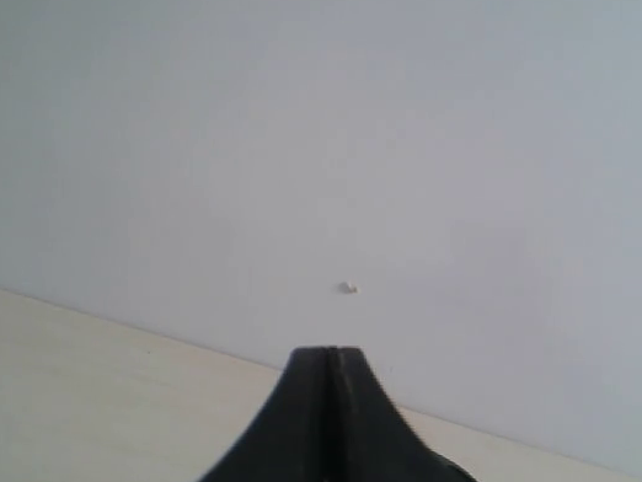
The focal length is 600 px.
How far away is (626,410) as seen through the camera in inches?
30.28

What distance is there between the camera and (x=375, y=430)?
0.085m

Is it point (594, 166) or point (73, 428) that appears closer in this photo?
point (73, 428)

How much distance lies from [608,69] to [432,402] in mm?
426

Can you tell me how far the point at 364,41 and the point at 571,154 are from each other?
25.2 cm

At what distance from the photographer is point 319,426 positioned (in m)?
0.088

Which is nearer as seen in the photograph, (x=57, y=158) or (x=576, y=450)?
(x=57, y=158)

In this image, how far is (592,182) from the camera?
656 millimetres

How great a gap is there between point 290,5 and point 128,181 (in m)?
0.243

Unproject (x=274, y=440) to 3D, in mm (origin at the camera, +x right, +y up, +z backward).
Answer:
(-6, -27, -82)

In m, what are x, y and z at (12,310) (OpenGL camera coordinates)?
(-0.318, -0.072, -0.635)

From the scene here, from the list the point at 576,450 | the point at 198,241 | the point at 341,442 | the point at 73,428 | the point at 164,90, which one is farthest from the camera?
the point at 576,450

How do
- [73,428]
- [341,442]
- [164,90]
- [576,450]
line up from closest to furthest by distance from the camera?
[341,442] < [73,428] < [164,90] < [576,450]

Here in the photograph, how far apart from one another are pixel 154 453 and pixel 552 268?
1.523 ft

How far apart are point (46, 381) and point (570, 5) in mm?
604

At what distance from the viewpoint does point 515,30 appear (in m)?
0.596

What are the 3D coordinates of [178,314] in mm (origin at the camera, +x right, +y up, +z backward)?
(-161, -83, -688)

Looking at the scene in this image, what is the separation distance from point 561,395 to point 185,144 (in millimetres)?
541

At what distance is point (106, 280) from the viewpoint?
0.670 meters

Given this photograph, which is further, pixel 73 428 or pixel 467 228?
pixel 467 228

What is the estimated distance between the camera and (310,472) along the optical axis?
0.247ft

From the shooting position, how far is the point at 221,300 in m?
0.685

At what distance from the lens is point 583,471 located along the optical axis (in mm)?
772
